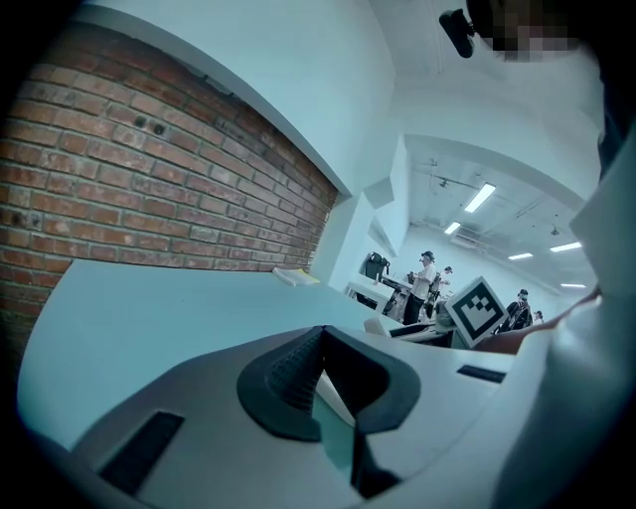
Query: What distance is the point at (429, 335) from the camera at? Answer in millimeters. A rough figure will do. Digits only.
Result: 159
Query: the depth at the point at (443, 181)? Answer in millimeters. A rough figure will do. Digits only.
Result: 2392
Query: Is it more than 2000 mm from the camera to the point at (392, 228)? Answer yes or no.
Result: yes
